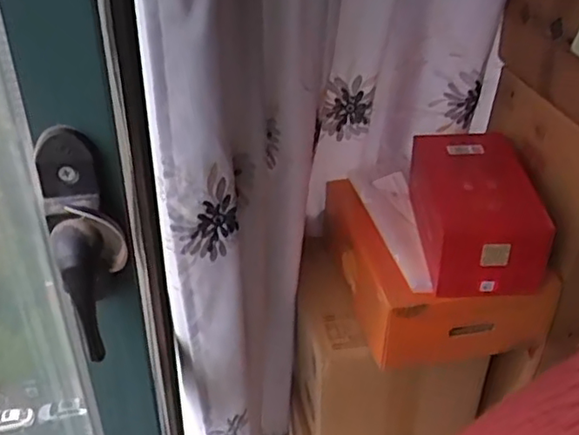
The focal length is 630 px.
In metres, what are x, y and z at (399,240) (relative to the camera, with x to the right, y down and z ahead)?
(0.180, 0.038, 1.042)

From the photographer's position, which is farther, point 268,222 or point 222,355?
point 268,222

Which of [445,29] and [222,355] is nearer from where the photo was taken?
[222,355]

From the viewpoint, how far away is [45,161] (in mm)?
274

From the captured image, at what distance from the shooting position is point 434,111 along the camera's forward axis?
45.98 inches

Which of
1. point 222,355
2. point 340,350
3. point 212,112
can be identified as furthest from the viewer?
point 340,350

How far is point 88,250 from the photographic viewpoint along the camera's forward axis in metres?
0.28

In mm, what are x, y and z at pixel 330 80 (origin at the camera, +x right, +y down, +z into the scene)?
(67, -224, 1056)

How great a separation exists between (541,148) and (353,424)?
22.89 inches

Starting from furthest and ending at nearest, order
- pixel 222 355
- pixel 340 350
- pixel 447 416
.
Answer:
1. pixel 447 416
2. pixel 340 350
3. pixel 222 355

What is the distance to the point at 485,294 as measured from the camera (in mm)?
949

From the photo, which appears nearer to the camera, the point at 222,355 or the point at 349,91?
the point at 222,355

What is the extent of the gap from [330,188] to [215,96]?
0.53m

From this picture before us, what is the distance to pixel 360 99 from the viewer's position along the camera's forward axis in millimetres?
1098

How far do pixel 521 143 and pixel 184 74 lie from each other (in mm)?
635

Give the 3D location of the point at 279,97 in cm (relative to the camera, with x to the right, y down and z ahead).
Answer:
(-1.5, -17.8, 95.0)

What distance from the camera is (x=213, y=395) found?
3.269 feet

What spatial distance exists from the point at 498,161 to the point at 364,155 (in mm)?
240

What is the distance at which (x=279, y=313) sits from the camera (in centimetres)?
124.6

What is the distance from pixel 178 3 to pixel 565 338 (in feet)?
2.78

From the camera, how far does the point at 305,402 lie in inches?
49.72

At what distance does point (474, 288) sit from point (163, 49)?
1.857 feet

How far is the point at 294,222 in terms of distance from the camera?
1.15m
